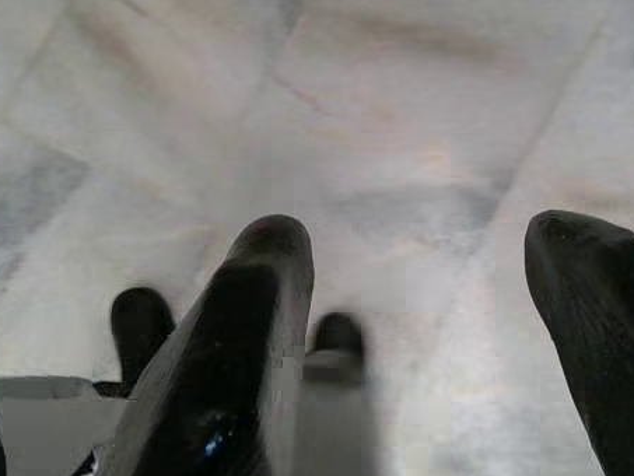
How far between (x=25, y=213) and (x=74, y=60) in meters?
0.196

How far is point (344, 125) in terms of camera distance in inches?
26.28

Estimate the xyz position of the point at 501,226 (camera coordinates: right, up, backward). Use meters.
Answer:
(0.216, 0.014, -0.646)

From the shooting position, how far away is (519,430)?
63.9cm

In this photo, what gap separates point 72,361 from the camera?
2.265 feet

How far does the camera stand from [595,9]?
0.646 meters

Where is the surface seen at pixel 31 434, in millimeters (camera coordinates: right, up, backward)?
(-182, -125, -386)

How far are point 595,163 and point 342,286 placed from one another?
0.332 m

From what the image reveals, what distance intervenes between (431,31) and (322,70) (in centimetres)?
14.2

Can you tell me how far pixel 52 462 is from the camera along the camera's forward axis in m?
0.399

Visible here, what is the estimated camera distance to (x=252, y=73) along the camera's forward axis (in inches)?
26.84

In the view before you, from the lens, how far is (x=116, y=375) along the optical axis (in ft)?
2.238

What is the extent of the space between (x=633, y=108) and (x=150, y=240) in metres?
0.597

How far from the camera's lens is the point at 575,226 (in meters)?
0.086

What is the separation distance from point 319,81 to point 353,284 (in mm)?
246

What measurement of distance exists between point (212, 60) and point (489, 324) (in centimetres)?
45.6

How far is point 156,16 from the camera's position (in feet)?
2.294

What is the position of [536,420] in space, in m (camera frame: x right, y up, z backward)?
(0.250, -0.207, -0.637)
